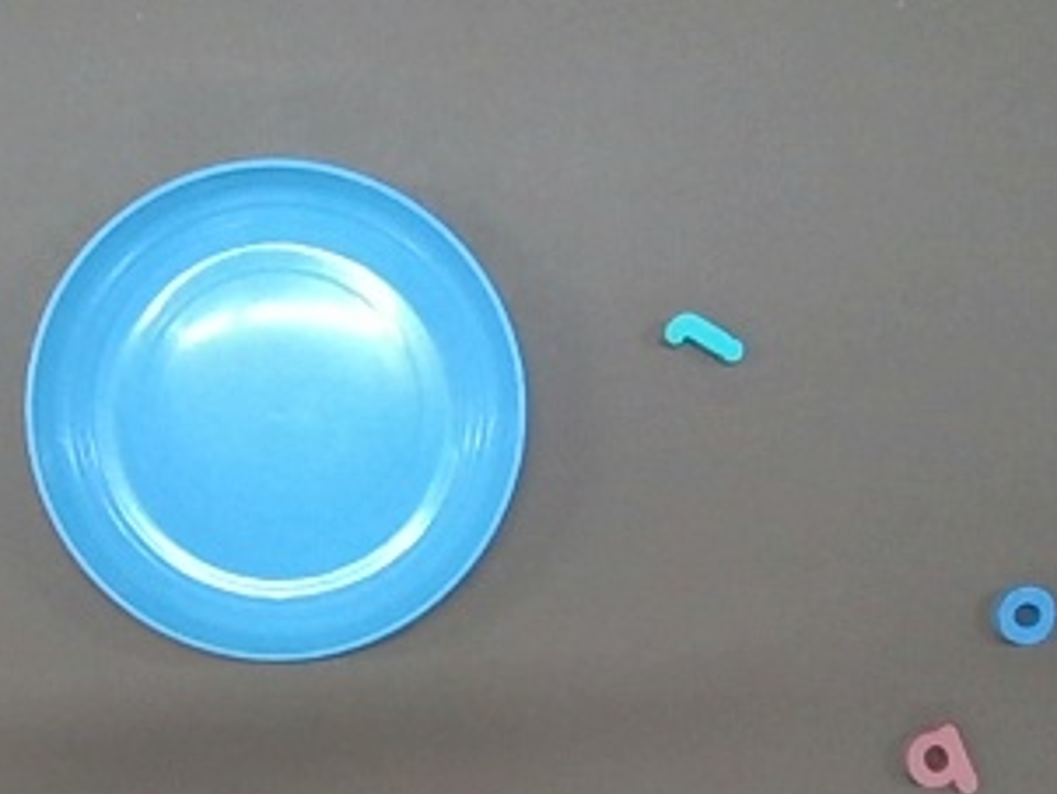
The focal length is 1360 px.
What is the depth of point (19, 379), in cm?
55.6
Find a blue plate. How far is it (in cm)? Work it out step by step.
Pixel: (274, 369)
Edge pixels: (276, 162), (276, 659)
Span in the image = 659 - 162 = 497 px
True span ≈ 19.7 cm
Distance = focal length · true span / span in the image = 1360 · 19.7 / 497 = 53.9 cm
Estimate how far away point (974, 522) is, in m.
0.57
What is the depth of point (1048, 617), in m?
0.57
